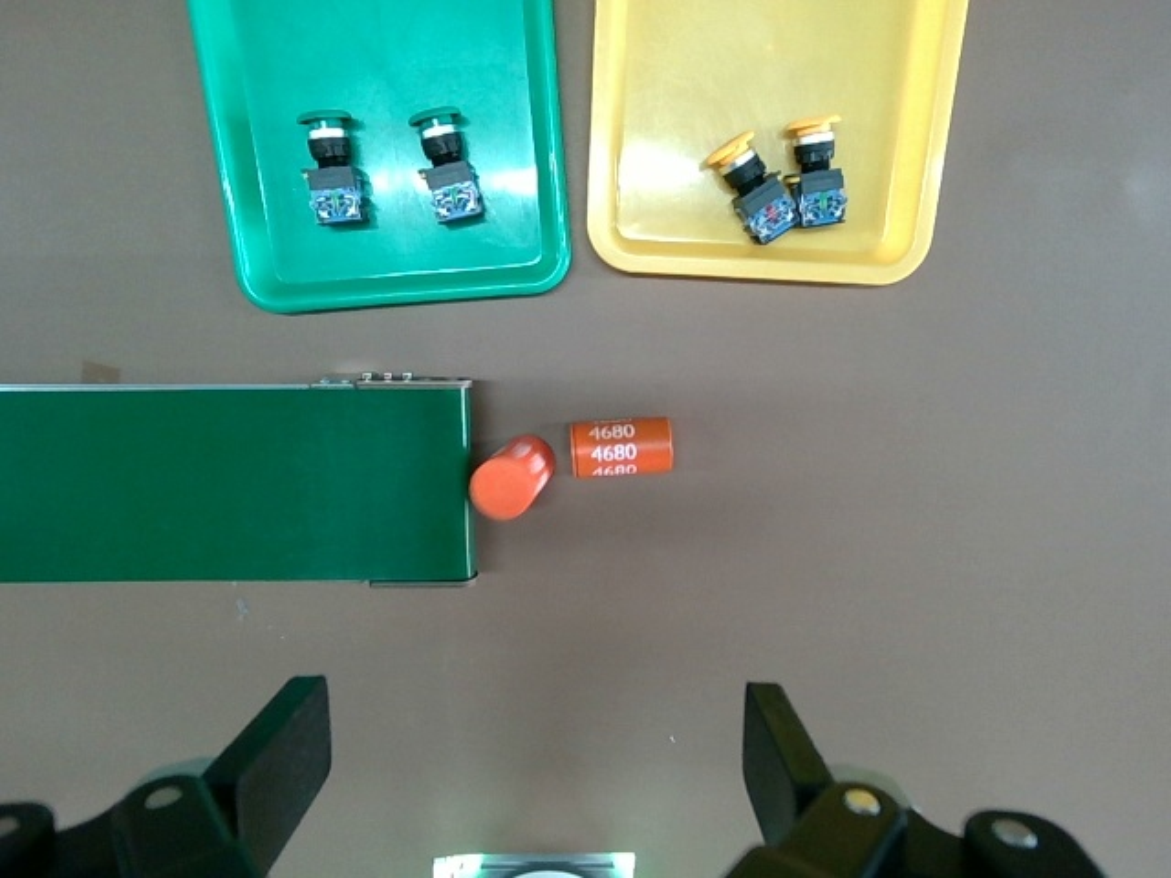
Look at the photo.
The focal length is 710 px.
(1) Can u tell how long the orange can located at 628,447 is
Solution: 0.080 m
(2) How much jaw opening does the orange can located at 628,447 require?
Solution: 0.044 m
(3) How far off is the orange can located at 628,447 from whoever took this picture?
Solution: 0.563 m
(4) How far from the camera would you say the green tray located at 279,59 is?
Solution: 0.520 m
